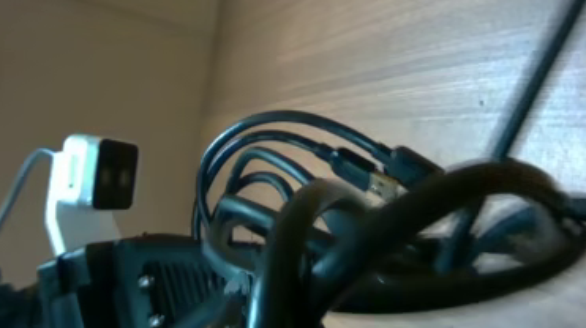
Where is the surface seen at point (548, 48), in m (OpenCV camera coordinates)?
(0.184, -0.084, 0.371)

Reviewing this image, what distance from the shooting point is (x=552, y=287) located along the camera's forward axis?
1.160ft

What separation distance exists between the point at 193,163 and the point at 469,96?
0.70 m

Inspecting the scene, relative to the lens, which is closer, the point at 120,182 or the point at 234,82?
the point at 120,182

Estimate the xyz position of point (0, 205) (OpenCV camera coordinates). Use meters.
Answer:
(-0.517, 0.074, 0.887)

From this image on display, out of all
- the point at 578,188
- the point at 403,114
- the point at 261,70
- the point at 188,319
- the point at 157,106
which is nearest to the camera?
the point at 188,319

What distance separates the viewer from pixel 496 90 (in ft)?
1.34

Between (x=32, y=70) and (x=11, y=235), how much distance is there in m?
0.30

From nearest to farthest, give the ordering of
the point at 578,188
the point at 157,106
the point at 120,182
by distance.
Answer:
the point at 120,182 → the point at 578,188 → the point at 157,106

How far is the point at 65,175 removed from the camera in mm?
282

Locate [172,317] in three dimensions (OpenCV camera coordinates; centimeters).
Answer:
(-6.1, 7.8, 26.2)

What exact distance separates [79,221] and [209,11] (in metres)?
0.81

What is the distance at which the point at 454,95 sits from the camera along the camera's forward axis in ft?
1.47

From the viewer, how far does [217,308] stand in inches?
10.15

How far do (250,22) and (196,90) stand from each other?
0.22 metres

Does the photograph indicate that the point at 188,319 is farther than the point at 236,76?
No

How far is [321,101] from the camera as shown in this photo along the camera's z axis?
639 millimetres

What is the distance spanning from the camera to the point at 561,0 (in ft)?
1.21

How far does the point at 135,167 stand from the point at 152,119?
0.71 meters

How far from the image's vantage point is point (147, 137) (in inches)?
38.96

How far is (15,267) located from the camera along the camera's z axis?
2.977 feet

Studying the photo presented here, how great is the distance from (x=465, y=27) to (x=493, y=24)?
2.9cm

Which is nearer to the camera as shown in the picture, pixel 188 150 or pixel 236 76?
pixel 236 76
